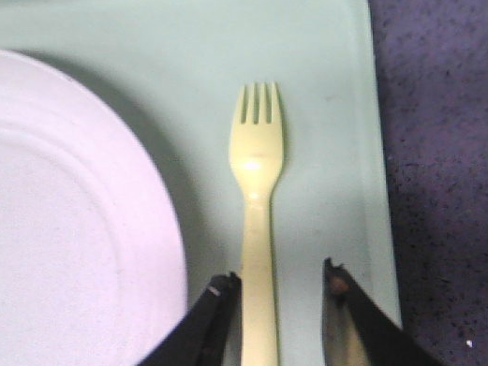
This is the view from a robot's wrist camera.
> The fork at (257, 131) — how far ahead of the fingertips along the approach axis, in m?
0.114 meters more.
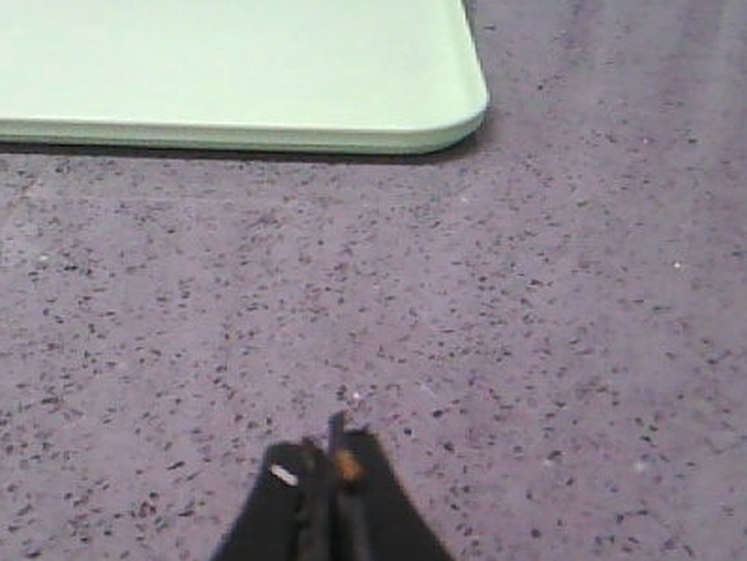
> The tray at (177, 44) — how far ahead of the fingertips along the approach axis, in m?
0.338 meters more.
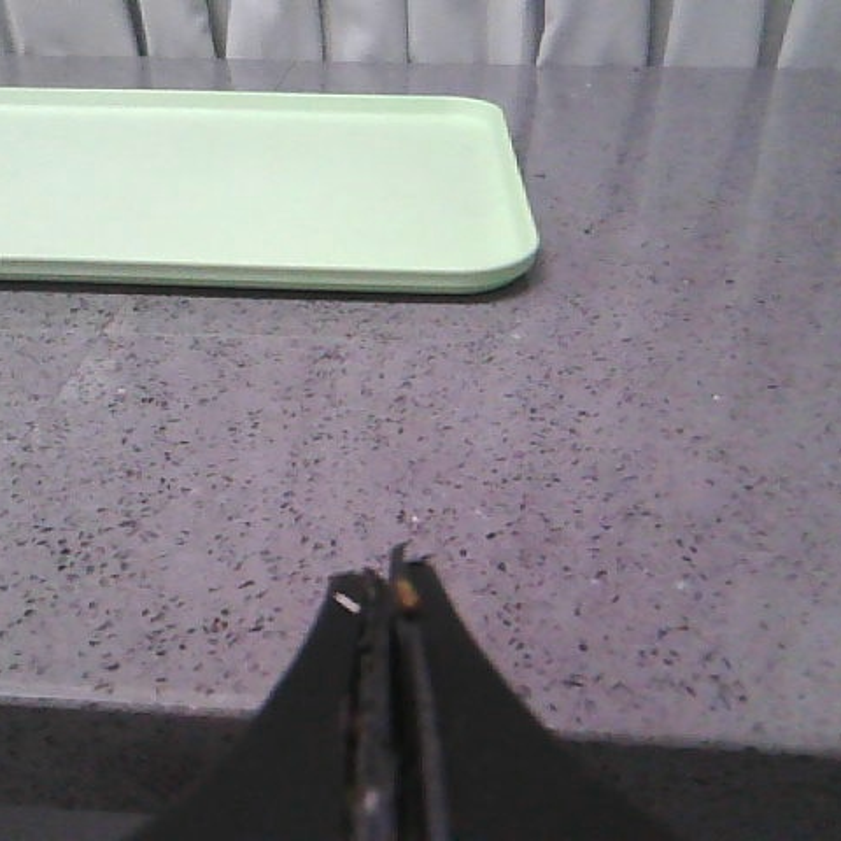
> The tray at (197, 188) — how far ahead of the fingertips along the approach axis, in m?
0.339 meters more.
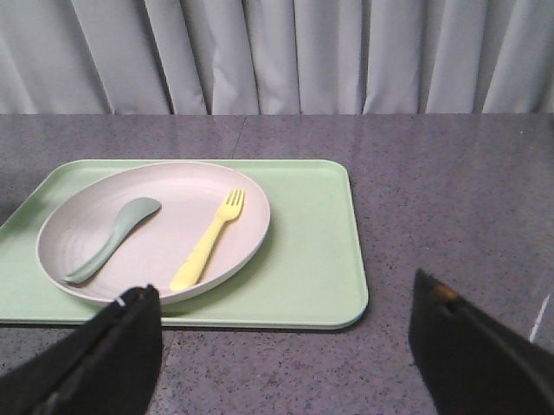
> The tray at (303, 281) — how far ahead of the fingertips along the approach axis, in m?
0.242 meters more.
